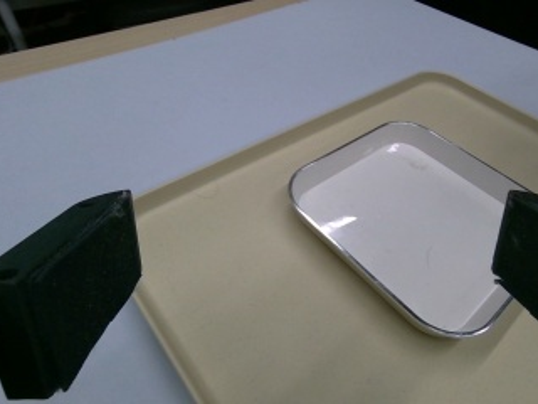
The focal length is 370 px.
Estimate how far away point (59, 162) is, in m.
0.274
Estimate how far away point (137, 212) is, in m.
0.242
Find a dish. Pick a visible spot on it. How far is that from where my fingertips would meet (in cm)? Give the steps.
Where the fingertips would meet: at (323, 208), depth ≈ 11.2 cm
Dish: at (406, 228), depth ≈ 25.9 cm
Ahead = object depth − fingertip depth = 25.9 − 11.2 = 14.7 cm
Right of the fingertips ≈ 7.2 cm
Down from the fingertips ≈ 1.6 cm
Total distance = √(ahead² + right² + down²) = √(14.7² + 7.2² + 1.6²) = 16.4 cm
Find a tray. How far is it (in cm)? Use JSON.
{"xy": [246, 295], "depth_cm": 21.3}
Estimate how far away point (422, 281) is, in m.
0.230
